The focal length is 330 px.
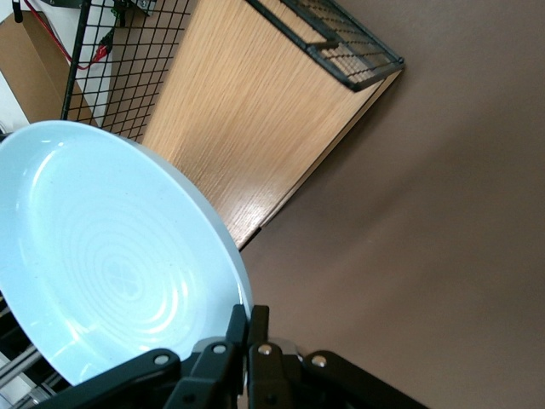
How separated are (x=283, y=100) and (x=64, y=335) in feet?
0.75

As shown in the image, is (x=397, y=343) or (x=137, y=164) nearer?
(x=137, y=164)

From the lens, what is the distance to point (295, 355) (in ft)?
0.40

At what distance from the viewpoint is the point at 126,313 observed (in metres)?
0.21

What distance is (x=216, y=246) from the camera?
0.17 m

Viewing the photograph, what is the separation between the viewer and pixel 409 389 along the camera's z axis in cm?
54.6

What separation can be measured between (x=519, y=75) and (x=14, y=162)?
0.42 meters

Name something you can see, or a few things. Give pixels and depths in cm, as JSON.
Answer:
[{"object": "plate", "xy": [94, 263], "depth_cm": 20.4}]

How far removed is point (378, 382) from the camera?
100 mm

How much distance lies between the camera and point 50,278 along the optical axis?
0.711 ft

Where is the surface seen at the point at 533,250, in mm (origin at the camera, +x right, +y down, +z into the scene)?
(300, 51, 378)

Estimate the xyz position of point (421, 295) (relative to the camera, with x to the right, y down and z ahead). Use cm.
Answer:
(20.7, 12.7, 46.4)

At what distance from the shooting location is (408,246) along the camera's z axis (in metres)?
0.44

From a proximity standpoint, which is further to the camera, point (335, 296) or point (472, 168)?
point (335, 296)

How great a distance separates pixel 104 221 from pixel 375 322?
0.45 m

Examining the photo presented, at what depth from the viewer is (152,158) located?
145 millimetres

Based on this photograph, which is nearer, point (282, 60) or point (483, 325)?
point (282, 60)

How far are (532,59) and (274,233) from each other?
377 mm
